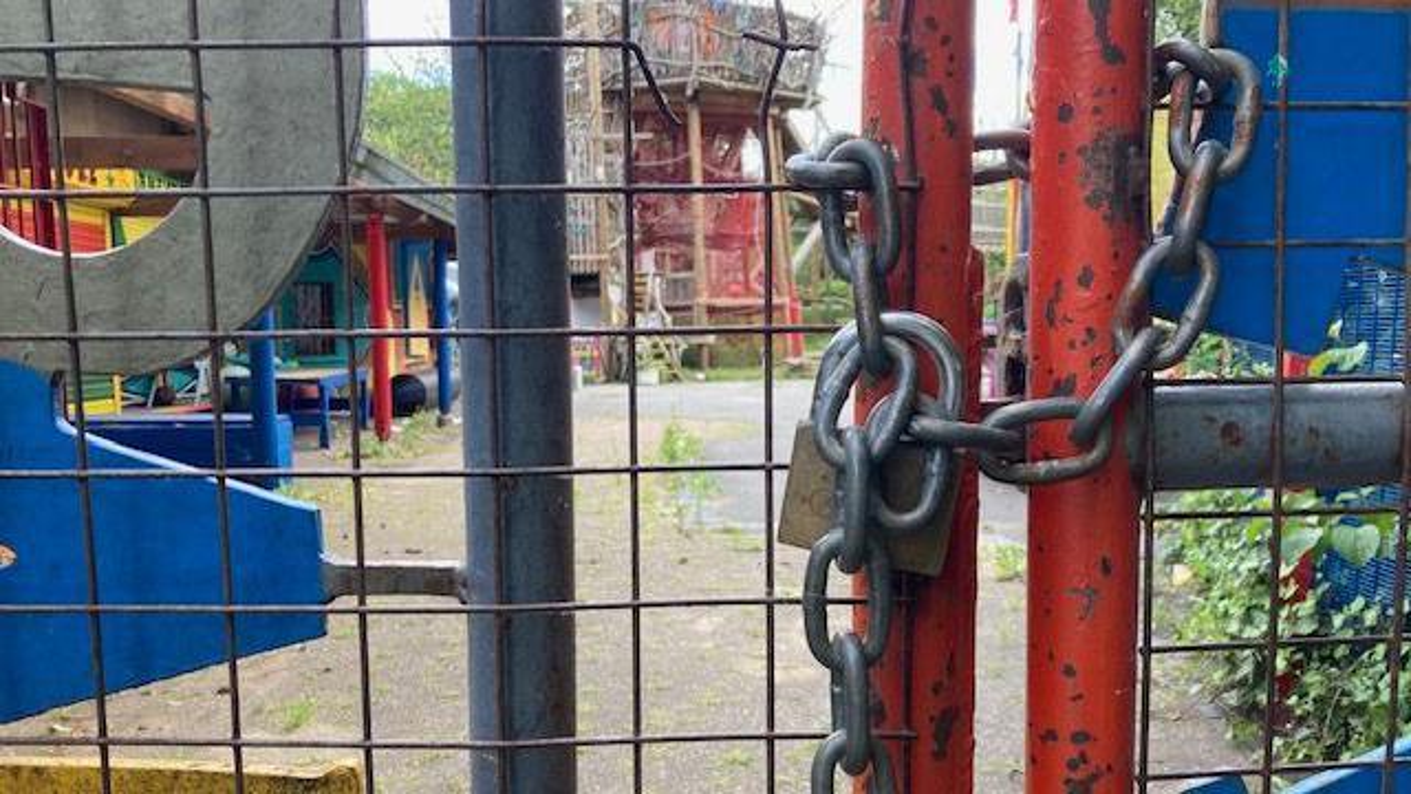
the brass padlock at 896,488 to the point at 272,157 straight line (centimetres): 33.5
distance camera to the brass padlock at 896,488 (centimetres): 57.6
camera range to the point at 272,157 (centimetres): 74.8
the point at 1068,82 camera depth (centimetres): 59.3
closer to camera (the point at 1284,109 vs the point at 51,559): point at 1284,109
